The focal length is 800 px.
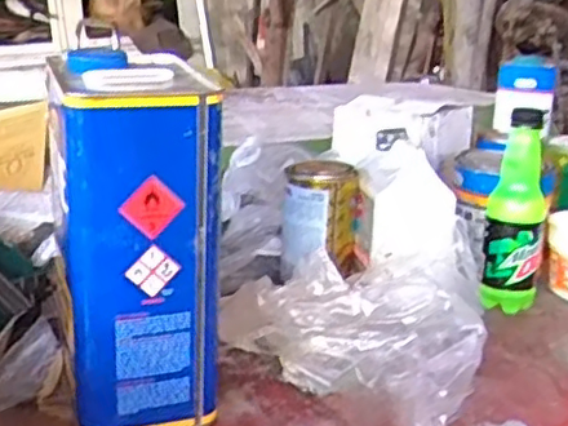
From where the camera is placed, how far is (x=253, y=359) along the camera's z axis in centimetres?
68.3

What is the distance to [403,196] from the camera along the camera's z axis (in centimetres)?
73.5

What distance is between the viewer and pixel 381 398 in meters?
0.627

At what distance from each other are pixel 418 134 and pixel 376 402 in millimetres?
353

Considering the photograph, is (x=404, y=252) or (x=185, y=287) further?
(x=404, y=252)

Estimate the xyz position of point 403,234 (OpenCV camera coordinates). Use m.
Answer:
(0.108, 0.019, 0.728)

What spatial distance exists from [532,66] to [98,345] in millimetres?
885

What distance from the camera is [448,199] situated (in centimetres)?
74.6

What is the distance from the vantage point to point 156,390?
0.566 meters

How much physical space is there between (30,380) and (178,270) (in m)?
0.155

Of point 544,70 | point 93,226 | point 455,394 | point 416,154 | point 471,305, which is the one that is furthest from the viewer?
point 544,70

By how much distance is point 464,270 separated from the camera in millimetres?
721

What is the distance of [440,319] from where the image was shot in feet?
2.097

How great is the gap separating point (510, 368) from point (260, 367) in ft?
0.715

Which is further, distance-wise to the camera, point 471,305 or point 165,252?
point 471,305

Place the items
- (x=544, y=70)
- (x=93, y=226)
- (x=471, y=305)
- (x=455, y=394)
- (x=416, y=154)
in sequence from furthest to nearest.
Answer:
(x=544, y=70)
(x=416, y=154)
(x=471, y=305)
(x=455, y=394)
(x=93, y=226)

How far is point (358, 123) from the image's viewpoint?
935 mm

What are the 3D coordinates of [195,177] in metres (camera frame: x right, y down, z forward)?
(-0.058, -0.023, 0.523)

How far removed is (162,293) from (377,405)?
20.0 centimetres

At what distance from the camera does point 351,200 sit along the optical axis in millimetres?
802

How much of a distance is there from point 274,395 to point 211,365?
0.252ft

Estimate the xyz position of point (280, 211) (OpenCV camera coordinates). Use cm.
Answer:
(-0.3, -0.2, 82.6)
